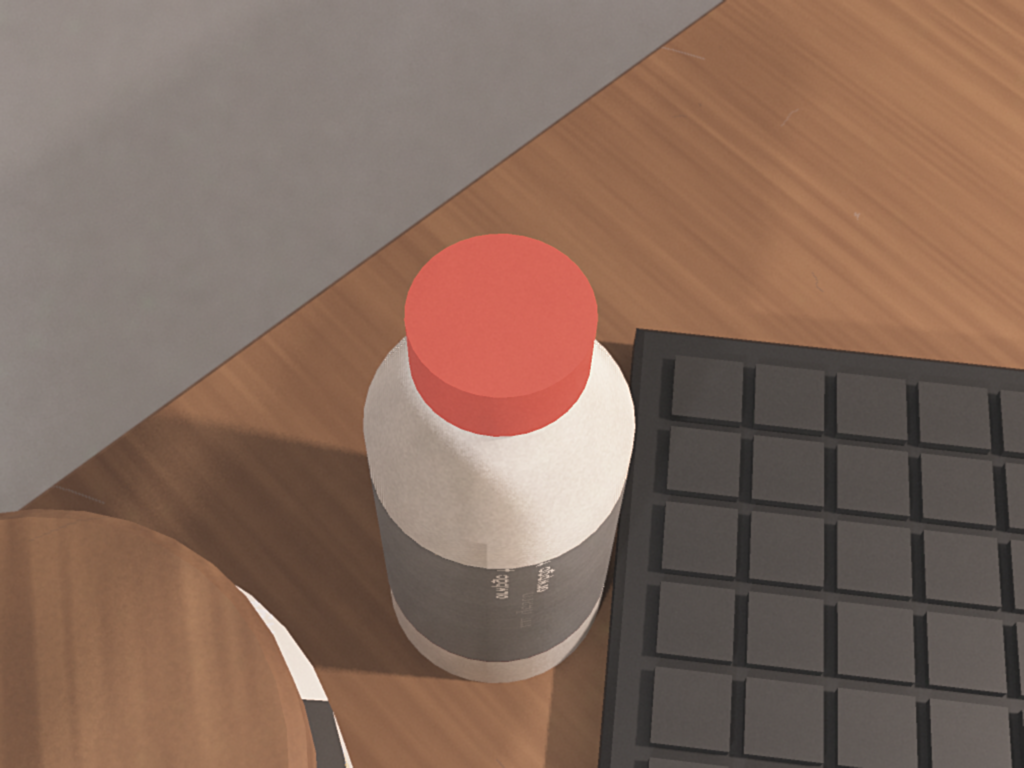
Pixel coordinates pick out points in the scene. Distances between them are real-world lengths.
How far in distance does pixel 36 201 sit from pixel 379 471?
107.8 centimetres

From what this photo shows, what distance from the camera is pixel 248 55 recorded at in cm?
130.7

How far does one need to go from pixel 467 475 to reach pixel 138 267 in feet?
3.351

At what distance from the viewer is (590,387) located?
22.5 centimetres

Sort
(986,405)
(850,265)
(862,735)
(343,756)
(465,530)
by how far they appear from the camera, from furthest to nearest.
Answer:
(850,265) > (986,405) > (862,735) > (465,530) > (343,756)

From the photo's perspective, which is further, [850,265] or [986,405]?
[850,265]

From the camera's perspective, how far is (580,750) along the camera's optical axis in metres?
0.292

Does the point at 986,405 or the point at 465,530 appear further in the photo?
the point at 986,405

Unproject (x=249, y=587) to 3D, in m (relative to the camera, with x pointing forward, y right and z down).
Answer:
(0.309, -0.060, 0.046)

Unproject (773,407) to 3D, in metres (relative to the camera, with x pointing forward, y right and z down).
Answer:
(0.314, 0.060, 0.005)

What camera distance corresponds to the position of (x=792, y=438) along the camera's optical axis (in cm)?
31.4

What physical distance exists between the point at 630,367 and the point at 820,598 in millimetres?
77

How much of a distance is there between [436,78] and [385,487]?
1.108 m

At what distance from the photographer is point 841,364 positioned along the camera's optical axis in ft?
1.063

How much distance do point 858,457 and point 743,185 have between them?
93 millimetres

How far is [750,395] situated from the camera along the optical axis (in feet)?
1.048

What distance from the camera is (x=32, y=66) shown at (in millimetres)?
1296

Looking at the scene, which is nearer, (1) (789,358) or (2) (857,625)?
(2) (857,625)

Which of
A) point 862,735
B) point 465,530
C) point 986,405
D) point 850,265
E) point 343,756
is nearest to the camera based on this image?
point 343,756

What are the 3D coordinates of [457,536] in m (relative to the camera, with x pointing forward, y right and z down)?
(0.230, -0.009, 0.026)

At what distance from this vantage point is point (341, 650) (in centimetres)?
30.2

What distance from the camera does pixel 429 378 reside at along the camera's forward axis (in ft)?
0.684

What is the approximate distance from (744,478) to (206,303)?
921 millimetres
